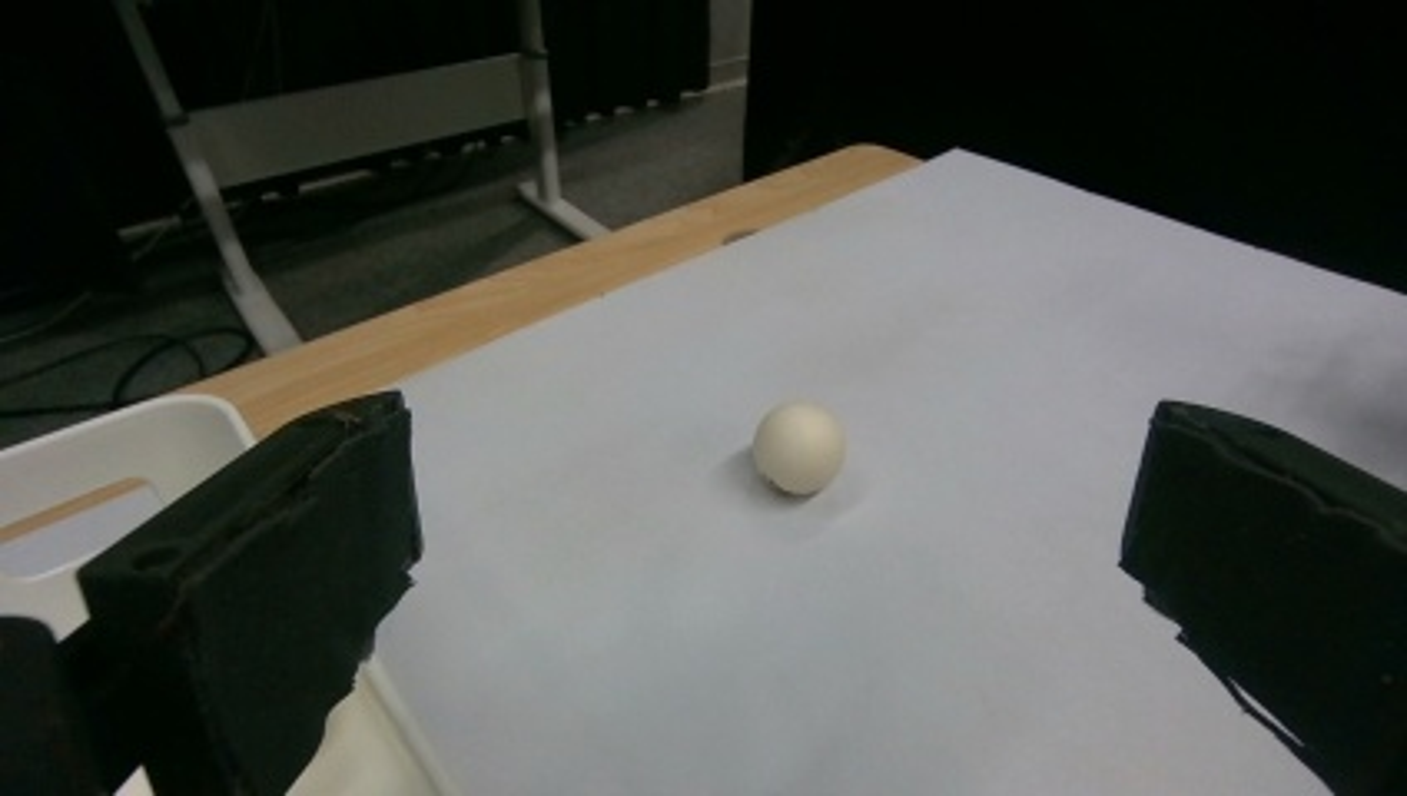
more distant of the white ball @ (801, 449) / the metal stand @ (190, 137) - the metal stand
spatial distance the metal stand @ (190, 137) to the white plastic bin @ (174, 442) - 1488 mm
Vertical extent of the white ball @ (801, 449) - 37 mm
